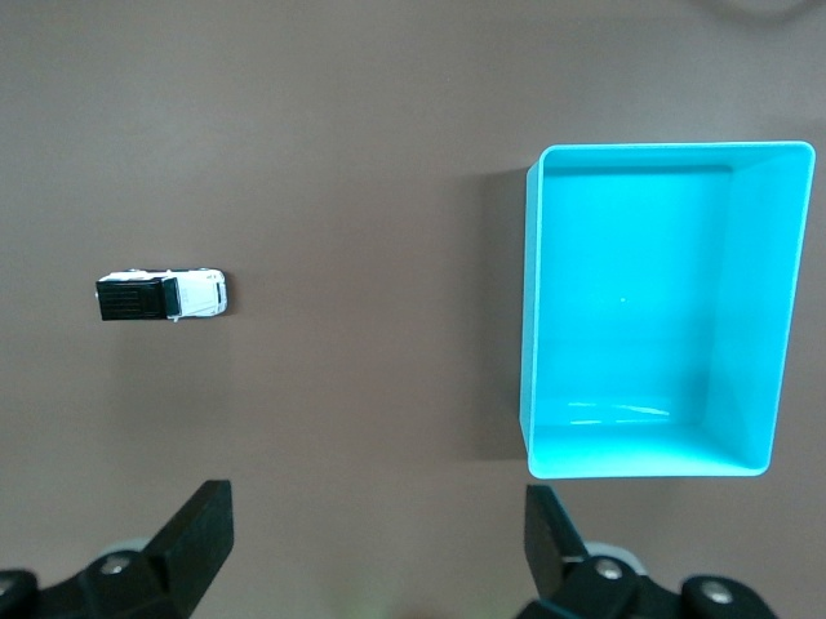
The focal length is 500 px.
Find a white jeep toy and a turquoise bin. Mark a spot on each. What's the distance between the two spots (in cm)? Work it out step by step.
White jeep toy: pixel (173, 293), depth ≈ 52.6 cm
Turquoise bin: pixel (664, 245), depth ≈ 54.9 cm
Gap in the image plane ≈ 53.3 cm
Depth gap = 54.9 - 52.6 = 2.3 cm
Distance = √(gap in the image plane² + depth gap²) = √(53.3² + 2.3²) = 53.3 cm
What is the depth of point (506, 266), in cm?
55.7
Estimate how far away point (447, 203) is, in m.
0.543
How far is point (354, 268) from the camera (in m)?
0.560
